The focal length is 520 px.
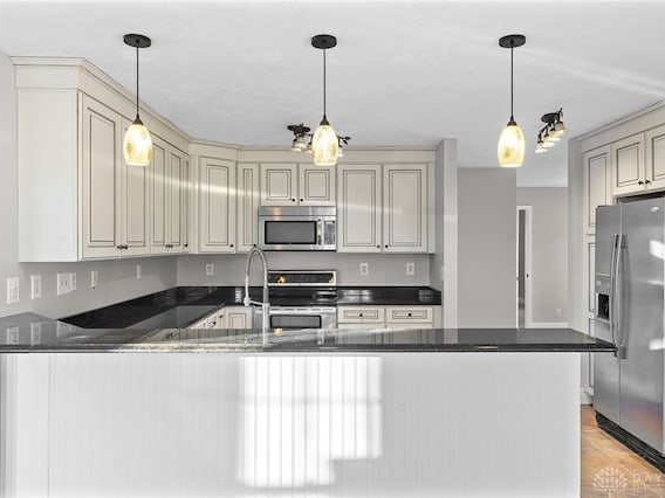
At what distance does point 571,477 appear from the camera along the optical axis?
2026 mm

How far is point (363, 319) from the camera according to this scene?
15.3 feet

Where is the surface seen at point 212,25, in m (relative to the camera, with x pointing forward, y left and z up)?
(2.20, 0.50, 0.94)

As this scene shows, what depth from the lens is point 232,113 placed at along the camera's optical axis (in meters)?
3.69

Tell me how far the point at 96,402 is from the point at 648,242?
128 inches

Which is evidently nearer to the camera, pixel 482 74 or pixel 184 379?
pixel 184 379

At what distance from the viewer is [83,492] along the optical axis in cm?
207

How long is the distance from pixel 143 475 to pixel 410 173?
354 cm

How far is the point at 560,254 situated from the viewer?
26.8ft

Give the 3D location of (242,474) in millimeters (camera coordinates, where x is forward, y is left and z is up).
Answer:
(2056, 351, -885)

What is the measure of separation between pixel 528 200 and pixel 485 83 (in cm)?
570

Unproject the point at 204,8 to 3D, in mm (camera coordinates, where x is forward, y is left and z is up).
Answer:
(2061, 503, 945)

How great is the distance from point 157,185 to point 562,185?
20.6 ft

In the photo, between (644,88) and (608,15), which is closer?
(608,15)

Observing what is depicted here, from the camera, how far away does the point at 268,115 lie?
3698 mm

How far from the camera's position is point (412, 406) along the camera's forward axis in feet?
6.71

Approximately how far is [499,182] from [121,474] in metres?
5.38

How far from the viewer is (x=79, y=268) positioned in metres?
3.27

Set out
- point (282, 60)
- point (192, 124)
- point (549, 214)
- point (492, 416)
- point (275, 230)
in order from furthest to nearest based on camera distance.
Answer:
1. point (549, 214)
2. point (275, 230)
3. point (192, 124)
4. point (282, 60)
5. point (492, 416)

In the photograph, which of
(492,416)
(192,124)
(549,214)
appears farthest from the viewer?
(549,214)

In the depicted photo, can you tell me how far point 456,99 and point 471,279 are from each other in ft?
11.2

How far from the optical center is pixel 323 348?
1.93m

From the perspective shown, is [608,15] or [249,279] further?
[249,279]
